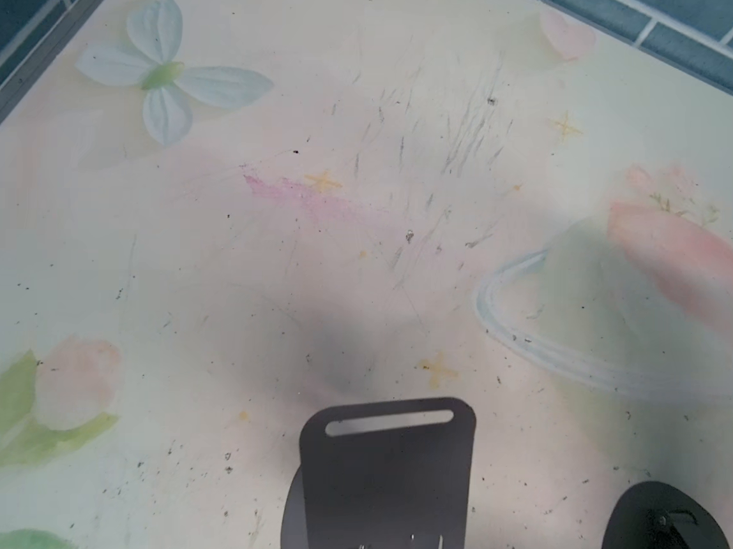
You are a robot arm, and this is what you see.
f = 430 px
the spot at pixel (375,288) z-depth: 27.2 centimeters.
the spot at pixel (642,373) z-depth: 27.1 centimeters.
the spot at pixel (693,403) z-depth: 26.7 centimeters.
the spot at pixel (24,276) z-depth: 24.8 centimeters.
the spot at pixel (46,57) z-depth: 31.8 centimeters.
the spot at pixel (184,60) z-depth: 32.7 centimeters.
